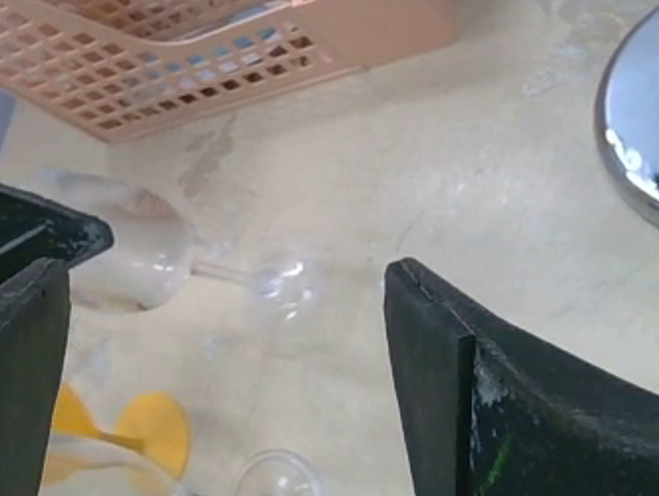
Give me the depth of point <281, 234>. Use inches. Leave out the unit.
21.5
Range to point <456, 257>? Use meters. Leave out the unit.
0.473
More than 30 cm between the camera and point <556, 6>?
yes
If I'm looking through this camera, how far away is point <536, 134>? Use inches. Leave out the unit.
18.5
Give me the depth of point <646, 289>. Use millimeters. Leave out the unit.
416
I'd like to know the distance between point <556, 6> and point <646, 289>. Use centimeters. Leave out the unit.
18.2
